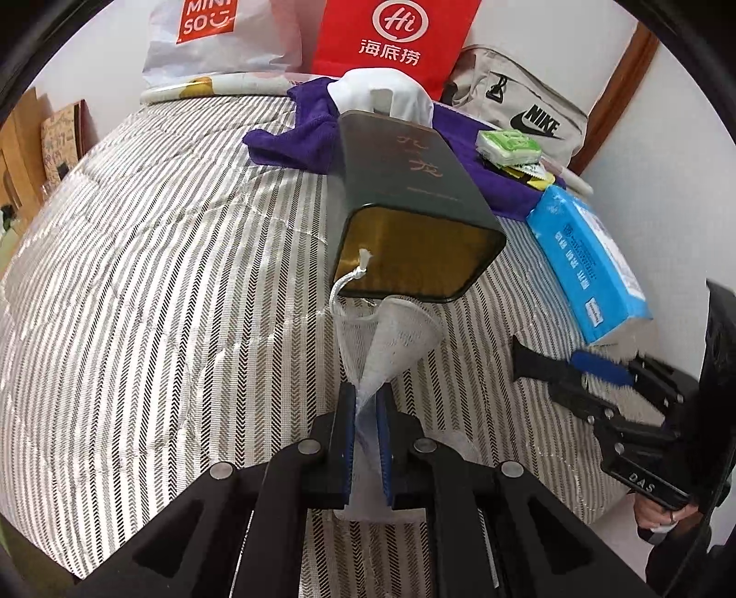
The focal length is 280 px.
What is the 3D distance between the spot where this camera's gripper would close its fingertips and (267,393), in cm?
4.5

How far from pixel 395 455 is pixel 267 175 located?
0.211 metres

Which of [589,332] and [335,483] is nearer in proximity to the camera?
[335,483]

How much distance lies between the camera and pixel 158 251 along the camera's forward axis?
0.136 metres

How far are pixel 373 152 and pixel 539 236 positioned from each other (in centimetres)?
21.6

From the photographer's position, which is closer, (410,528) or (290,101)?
(410,528)

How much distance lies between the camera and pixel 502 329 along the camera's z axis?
0.572 ft

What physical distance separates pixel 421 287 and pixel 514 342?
0.261 feet

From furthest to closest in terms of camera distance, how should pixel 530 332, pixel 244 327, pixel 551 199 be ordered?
1. pixel 551 199
2. pixel 530 332
3. pixel 244 327

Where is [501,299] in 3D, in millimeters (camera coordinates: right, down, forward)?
(100, -15, 187)

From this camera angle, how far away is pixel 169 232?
14.6 centimetres

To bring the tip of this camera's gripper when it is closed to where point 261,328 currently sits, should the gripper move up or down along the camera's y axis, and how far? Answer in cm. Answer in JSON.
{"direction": "up", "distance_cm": 3.0}

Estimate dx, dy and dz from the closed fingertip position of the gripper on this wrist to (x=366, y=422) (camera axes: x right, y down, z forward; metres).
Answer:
(0.002, 0.010, -0.014)

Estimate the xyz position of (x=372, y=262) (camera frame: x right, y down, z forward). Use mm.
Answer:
(4, -26, 129)

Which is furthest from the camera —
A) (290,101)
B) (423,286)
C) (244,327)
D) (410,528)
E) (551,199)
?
(290,101)

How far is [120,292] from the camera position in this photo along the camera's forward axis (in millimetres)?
117

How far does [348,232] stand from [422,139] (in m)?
0.099

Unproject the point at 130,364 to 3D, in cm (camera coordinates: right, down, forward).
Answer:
(-11.5, 2.2, 10.3)

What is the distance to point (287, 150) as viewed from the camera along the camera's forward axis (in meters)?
0.184

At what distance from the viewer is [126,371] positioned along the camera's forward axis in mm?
100

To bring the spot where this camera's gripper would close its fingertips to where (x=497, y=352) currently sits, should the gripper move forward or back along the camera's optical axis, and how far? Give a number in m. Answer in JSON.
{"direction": "forward", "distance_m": 0.033}

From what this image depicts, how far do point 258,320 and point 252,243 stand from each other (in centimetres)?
5.4

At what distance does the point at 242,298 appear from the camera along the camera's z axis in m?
0.137

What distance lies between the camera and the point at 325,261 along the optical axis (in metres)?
0.163

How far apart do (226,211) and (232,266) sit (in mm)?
50

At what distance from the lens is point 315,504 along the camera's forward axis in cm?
6.1
